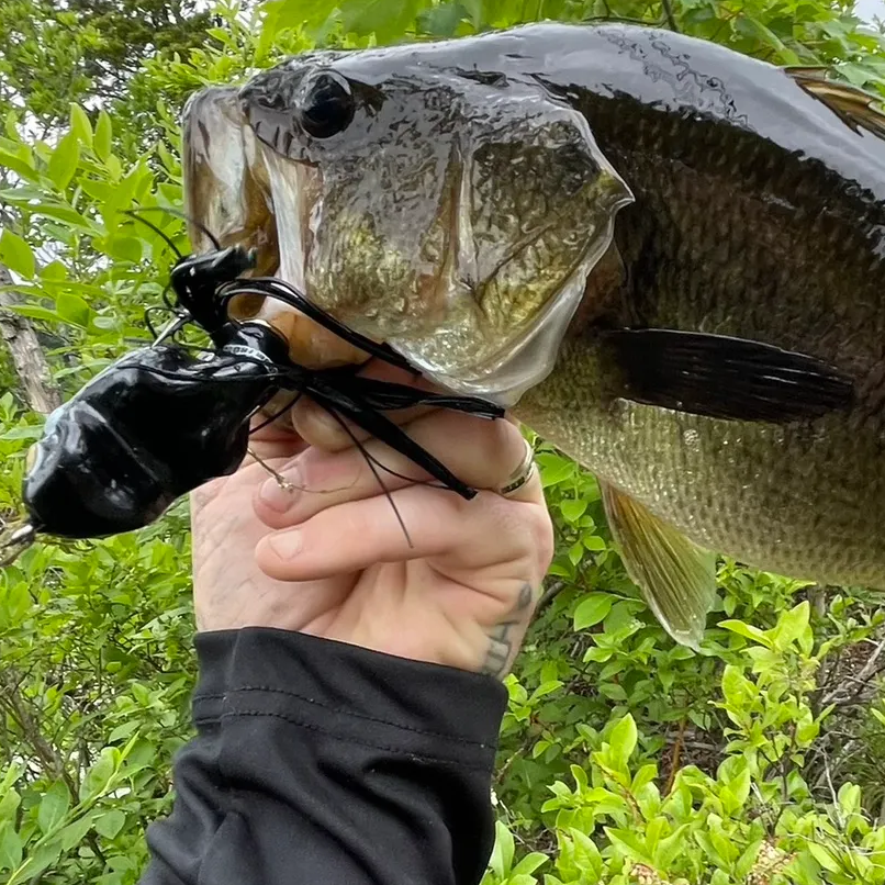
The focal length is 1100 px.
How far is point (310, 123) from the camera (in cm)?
33.8
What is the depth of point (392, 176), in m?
0.34
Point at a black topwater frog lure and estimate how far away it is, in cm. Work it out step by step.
Position in the image: (204, 406)
Opposite edges: (30, 466), (389, 347)
Apparent size = √((389 - 30)² + (466 - 347)²) = 378 px
Physical size ≈ 9.5 cm
Depth = focal length · physical size / apparent size = 1100 · 9.5 / 378 = 27.6 cm
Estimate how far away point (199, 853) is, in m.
0.30
